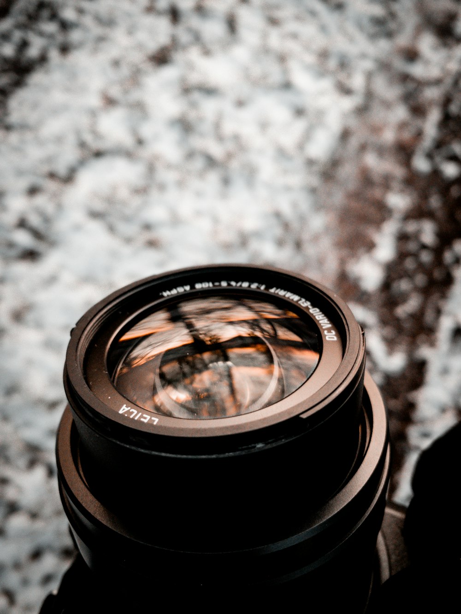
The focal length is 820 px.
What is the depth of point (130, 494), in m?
0.149
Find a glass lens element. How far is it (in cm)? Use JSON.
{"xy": [215, 357], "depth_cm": 16.7}
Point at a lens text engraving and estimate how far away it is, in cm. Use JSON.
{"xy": [136, 414], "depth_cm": 14.7}
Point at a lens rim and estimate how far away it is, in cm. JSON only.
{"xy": [304, 536], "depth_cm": 14.8}
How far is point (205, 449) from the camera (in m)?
0.139
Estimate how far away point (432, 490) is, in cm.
17.6
